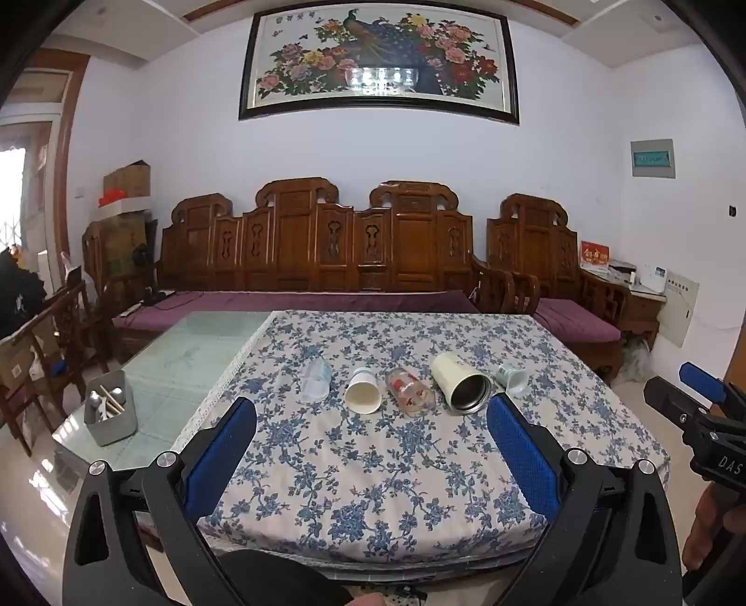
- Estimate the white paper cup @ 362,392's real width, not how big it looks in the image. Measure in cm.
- 6.9 centimetres.
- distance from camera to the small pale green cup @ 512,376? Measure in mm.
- 561 millimetres.
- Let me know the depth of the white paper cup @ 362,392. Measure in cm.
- 52.2 centimetres.
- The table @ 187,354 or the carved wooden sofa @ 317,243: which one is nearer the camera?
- The table.
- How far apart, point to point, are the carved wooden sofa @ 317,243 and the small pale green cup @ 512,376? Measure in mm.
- 1356 millimetres.
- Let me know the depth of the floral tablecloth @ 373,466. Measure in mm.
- 408 millimetres.
